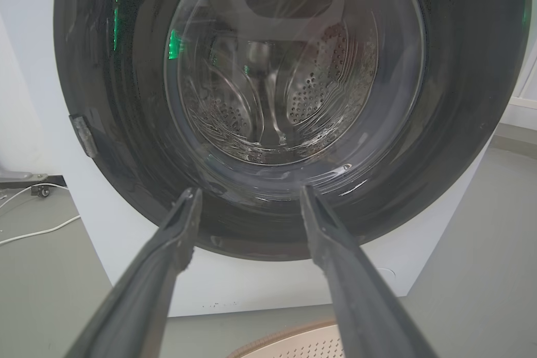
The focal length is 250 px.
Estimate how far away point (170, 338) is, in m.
0.51
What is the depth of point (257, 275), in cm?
47.0
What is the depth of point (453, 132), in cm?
30.4
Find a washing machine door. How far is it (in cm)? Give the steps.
Pixel: (448, 155)
Endpoints: (74, 130), (493, 130)
Apparent size = 493 − 74 = 419 px
Physical size ≈ 48.1 cm
Distance from the camera = focal length × physical size ÷ apparent size = 250 × 48.1 ÷ 419 = 28.7 cm
